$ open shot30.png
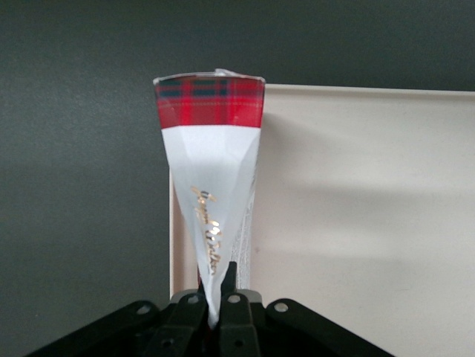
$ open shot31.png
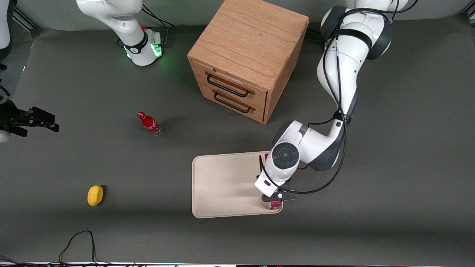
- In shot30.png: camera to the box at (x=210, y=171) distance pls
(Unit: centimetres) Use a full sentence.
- In camera coordinates, the box at (x=210, y=171) has a depth of 11.6 centimeters.
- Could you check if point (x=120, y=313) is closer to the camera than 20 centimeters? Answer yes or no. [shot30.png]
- Yes.
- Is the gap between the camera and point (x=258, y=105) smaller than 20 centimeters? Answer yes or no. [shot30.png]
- Yes.
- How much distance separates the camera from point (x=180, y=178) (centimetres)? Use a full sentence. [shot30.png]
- The z-distance from the camera to point (x=180, y=178) is 11.9 centimeters.
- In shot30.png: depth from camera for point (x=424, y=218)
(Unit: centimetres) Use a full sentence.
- Measured from the camera, point (x=424, y=218) is 24.3 centimeters away.
